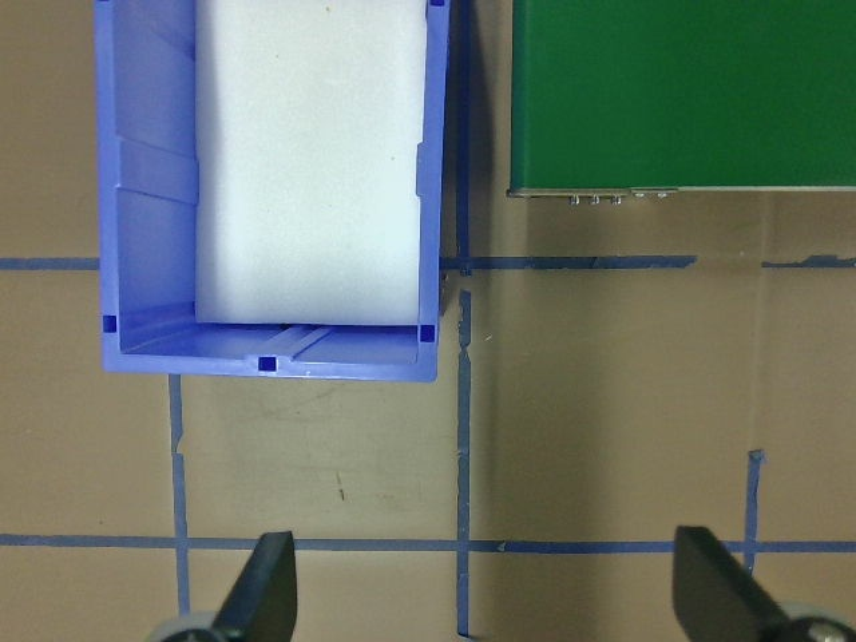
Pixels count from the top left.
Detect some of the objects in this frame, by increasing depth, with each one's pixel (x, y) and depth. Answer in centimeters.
blue plastic bin: [146, 48], 39.3 cm
green box: [613, 96], 40.9 cm
white foam sheet: [309, 113], 45.6 cm

